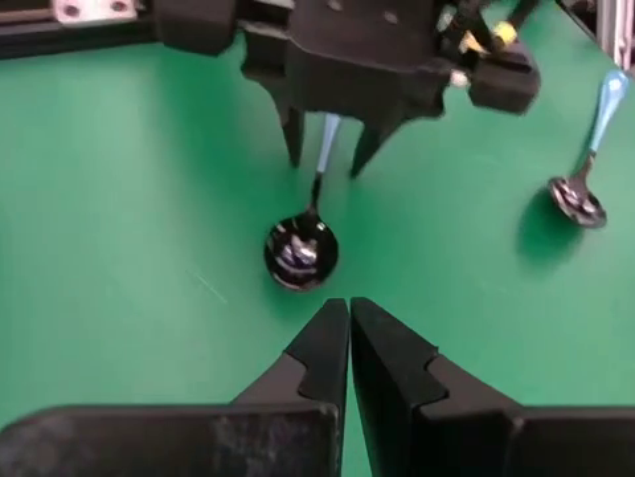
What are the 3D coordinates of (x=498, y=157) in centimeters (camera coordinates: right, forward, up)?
(13.0, 30.8, 5.8)

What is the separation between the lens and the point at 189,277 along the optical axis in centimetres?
23.1

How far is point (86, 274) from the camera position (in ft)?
0.735

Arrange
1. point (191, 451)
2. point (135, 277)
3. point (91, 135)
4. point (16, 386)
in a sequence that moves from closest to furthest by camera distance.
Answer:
point (191, 451) → point (16, 386) → point (135, 277) → point (91, 135)

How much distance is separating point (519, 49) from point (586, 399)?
7.27 inches

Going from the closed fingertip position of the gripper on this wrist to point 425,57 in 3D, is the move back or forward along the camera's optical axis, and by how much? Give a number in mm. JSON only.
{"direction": "forward", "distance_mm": 44}

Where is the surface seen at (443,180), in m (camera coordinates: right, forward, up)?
(0.085, 0.290, 0.039)

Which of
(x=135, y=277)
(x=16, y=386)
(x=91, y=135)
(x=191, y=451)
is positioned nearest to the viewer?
(x=191, y=451)

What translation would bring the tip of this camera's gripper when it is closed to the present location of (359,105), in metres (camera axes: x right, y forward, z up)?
(0.006, 0.056, 0.071)

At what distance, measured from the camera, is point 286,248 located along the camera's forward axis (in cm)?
22.3

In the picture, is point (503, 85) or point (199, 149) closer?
point (503, 85)

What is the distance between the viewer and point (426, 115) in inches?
8.88

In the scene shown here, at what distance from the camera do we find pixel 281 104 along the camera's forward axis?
23.7 cm

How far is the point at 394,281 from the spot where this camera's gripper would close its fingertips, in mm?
143

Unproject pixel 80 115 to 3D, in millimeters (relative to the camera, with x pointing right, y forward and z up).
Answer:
(-152, 272, 78)

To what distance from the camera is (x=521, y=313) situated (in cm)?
24.8

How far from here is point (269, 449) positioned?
0.035m

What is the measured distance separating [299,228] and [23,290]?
14.4 cm

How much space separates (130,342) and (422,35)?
0.621ft

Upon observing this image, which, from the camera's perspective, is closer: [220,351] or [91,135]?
[220,351]

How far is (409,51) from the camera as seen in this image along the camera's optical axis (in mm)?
154

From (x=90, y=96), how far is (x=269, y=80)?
14.2 centimetres

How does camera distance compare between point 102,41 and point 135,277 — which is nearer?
point 135,277

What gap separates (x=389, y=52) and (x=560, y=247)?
0.195 m

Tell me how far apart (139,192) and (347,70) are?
155 millimetres

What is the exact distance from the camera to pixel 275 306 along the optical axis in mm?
230

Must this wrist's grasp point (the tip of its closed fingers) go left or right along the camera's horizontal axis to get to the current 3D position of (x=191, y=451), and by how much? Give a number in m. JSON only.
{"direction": "left", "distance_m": 0.020}
